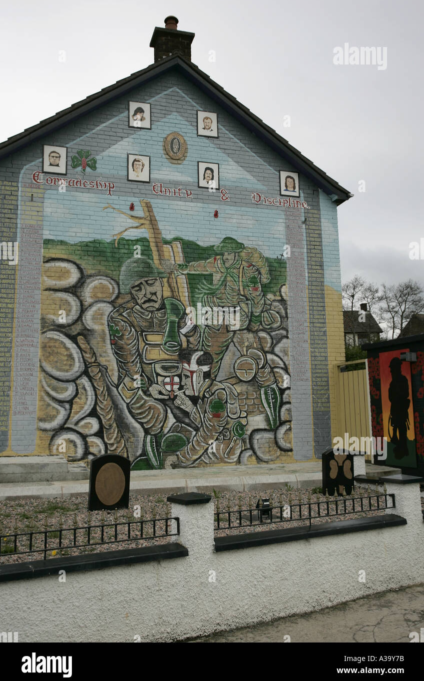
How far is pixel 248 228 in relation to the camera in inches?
557

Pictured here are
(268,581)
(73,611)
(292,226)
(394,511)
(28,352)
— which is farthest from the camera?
(292,226)

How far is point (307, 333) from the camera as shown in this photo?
46.7 ft

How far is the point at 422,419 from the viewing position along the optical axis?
11.7 meters

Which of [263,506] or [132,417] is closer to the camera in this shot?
[263,506]

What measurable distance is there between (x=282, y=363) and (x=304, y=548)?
7.45 meters

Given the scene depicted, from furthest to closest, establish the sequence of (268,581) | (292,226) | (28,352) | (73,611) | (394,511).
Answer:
(292,226), (28,352), (394,511), (268,581), (73,611)

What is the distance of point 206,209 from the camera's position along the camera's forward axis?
1386 cm

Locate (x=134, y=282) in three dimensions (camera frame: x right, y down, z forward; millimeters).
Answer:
(-1788, -1332, 13142)

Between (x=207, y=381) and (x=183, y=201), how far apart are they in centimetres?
438

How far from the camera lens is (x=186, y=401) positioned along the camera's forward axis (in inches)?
517

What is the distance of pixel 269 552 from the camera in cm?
654

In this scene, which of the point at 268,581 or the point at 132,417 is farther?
the point at 132,417

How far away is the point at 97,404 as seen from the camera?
1256 cm

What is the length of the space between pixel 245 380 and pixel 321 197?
533cm

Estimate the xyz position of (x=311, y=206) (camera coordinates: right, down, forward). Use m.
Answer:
(2.61, -3.48, 14.83)

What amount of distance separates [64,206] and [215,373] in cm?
515

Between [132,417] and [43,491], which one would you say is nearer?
[43,491]

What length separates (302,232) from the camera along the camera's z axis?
14.6m

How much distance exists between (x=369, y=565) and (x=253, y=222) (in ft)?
30.0

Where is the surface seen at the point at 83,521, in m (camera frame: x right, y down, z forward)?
(-1.72, 2.41, 7.58)

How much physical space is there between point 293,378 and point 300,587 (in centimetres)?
763
